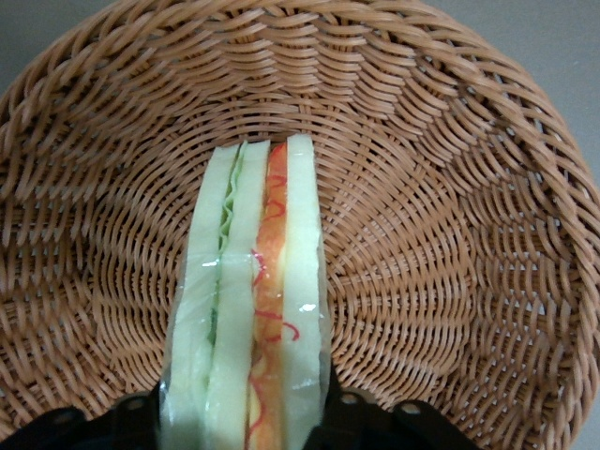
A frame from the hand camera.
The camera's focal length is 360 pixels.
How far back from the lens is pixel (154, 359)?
Roughly 21.0 centimeters
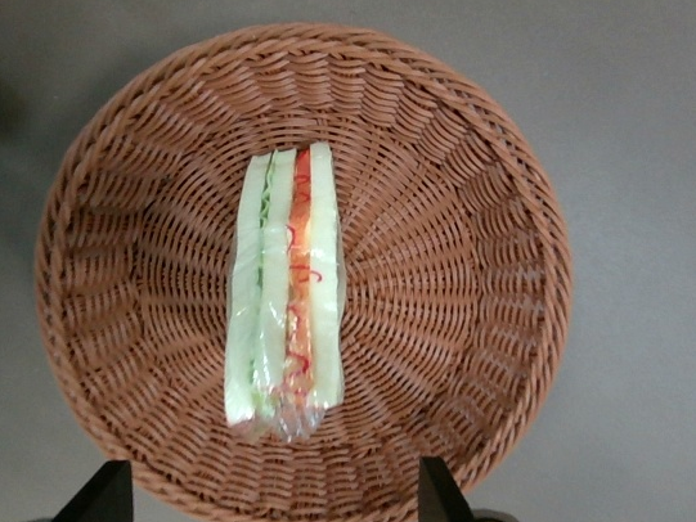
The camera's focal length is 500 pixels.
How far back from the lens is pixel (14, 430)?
Roughly 34.2 centimeters
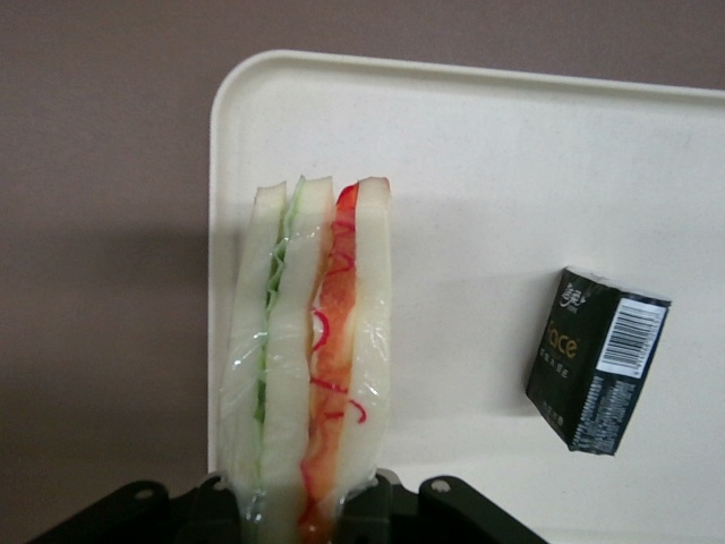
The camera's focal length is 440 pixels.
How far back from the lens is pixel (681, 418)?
Roughly 24.9 centimeters
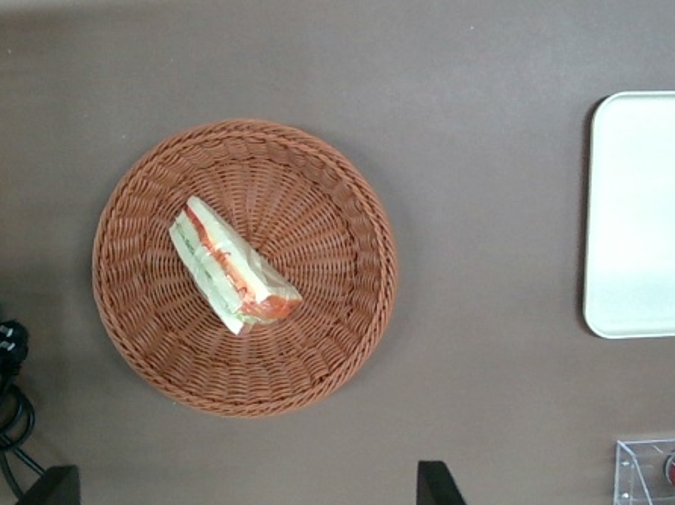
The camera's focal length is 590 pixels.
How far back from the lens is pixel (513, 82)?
Roughly 60.2 centimeters
